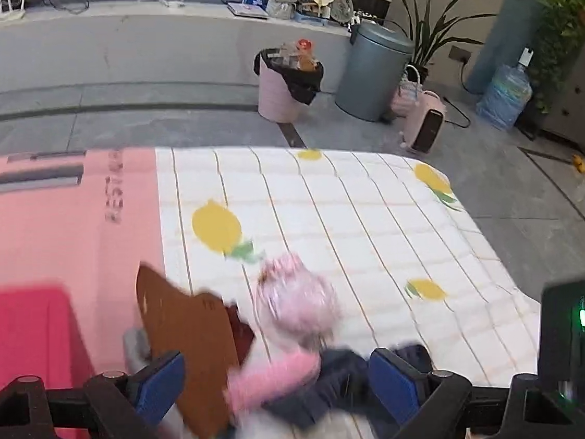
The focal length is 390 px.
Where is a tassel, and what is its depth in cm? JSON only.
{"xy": [270, 379], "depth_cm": 25.4}
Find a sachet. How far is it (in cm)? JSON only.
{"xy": [299, 299], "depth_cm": 29.2}
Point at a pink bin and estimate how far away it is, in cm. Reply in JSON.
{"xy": [285, 82], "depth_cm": 118.5}
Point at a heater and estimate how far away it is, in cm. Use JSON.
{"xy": [426, 124], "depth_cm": 131.1}
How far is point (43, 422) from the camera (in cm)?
6.5
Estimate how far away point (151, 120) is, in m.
1.183
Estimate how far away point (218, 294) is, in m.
0.313
